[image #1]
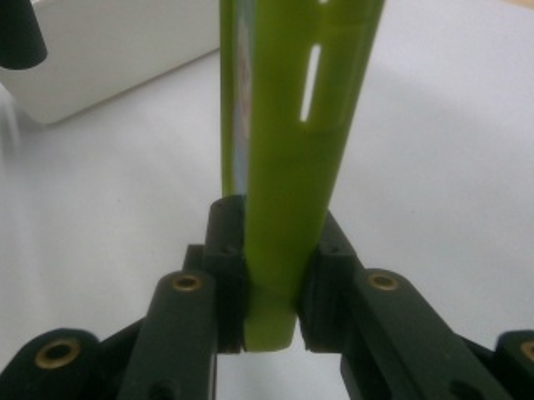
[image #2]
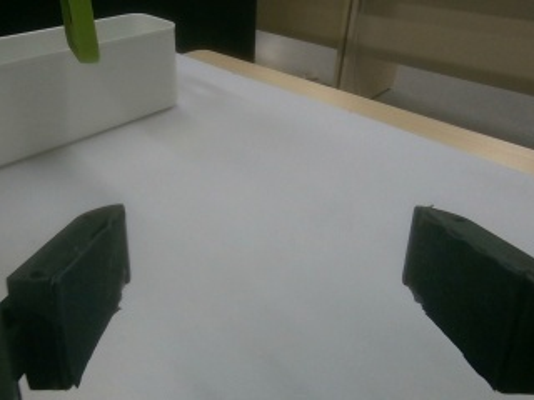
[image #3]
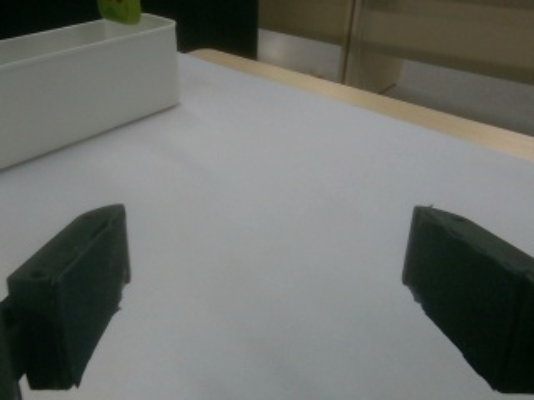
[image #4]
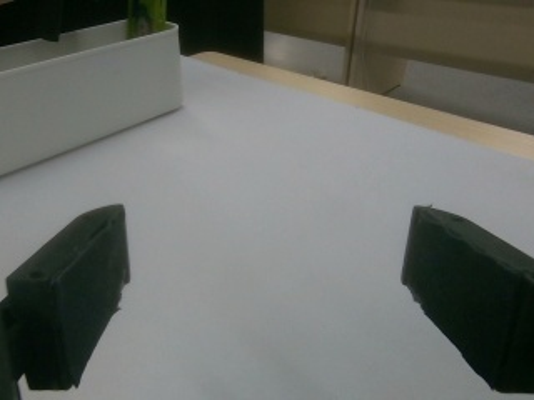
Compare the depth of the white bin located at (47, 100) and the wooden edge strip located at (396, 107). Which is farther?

The wooden edge strip.

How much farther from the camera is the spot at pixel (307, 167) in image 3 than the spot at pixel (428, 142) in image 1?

10.3 cm.

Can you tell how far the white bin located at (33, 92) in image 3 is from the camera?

31.7 cm.

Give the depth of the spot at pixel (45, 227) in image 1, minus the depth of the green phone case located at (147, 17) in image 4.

-17.7 cm.

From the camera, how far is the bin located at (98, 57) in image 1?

28.9 cm.

